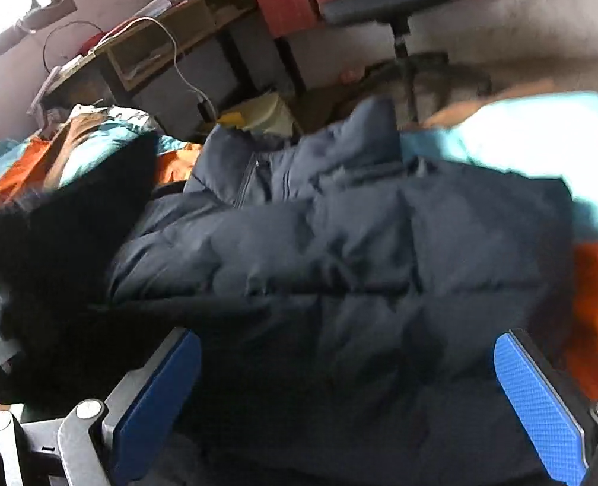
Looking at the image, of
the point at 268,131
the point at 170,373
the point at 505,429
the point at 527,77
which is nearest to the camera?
the point at 170,373

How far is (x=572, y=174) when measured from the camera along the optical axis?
0.786 feet

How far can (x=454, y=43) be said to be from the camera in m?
1.41

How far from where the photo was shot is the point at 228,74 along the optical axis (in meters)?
1.81

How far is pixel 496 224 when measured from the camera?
0.659ft

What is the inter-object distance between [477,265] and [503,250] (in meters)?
0.02

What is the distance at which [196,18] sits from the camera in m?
1.07

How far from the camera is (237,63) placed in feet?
5.94

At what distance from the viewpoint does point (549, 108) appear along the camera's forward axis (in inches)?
11.14

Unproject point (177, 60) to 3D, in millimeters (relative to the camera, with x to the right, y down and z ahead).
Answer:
(-401, -566, 1007)

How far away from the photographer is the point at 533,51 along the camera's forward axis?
1.27 meters

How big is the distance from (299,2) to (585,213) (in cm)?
161.1

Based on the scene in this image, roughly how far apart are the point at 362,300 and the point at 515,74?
5.161ft

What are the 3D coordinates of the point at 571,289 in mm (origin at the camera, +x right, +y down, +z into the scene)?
(152, 29, 163)

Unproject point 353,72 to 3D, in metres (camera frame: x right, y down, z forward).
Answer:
(0.258, -0.858, 1.675)

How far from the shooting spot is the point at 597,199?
219mm

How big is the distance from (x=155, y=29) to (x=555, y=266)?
114.2cm

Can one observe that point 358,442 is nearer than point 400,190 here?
Yes

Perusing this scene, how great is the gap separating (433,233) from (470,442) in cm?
12.6

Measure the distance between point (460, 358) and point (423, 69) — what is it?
4.588 feet

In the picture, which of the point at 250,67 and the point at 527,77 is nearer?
the point at 527,77

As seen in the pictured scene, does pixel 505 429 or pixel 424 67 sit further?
pixel 424 67

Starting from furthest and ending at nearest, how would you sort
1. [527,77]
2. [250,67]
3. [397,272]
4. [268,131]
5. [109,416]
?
[250,67] > [527,77] > [268,131] > [397,272] > [109,416]
